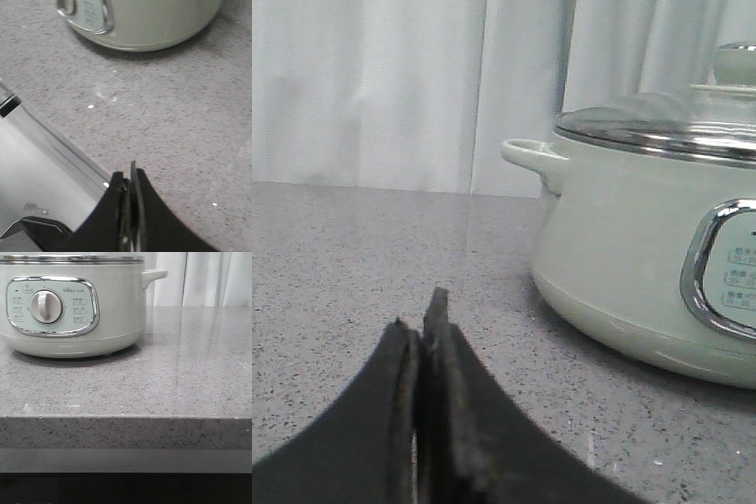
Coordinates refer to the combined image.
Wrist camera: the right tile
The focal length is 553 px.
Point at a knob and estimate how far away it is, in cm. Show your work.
Position in the image: (749, 64)
Opposite edges: (749, 85), (752, 45)
Size in the image = √((752 - 749)² + (85 - 45)²) = 40 px
Real size ≈ 2.4 cm
Distance = focal length × real size / size in the image = 553 × 2.4 / 40 = 33.2 cm
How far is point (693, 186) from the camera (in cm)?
28.7
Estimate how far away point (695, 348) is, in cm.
30.1
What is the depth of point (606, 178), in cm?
32.2
